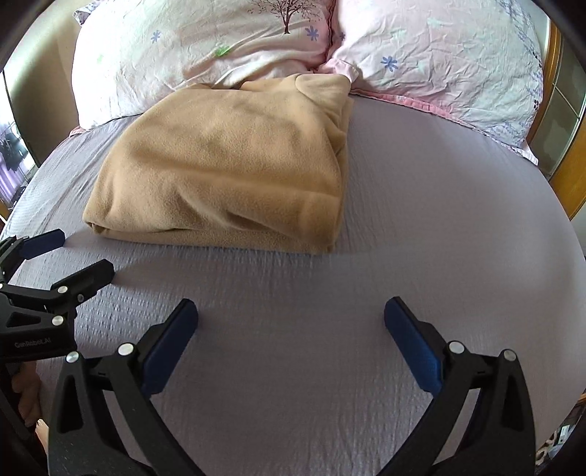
[request] Straight-line distance, pixel (341, 264) to pixel (366, 122) (mm)? Reply in plain English.
[reply] Pixel (366, 122) lies at a distance from pixel (341, 264) of about 199 mm.
[request] Relative to the camera, is pixel (118, 223) nearer than pixel (431, 93)? Reply YES or NO.
[reply] YES
[request] Locate the sheet with one point. If it isn't there, say "None".
[reply] (439, 219)
